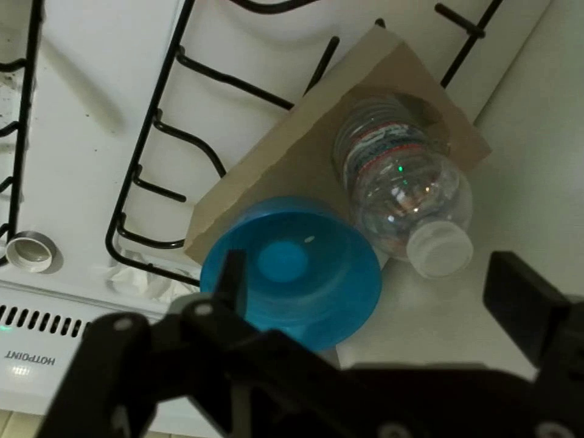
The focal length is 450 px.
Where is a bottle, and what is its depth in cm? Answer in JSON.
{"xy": [405, 176], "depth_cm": 24.4}
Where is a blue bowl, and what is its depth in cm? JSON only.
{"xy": [293, 273], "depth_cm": 34.6}
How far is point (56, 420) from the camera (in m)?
0.080
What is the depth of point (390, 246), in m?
0.255
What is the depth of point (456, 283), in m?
0.416
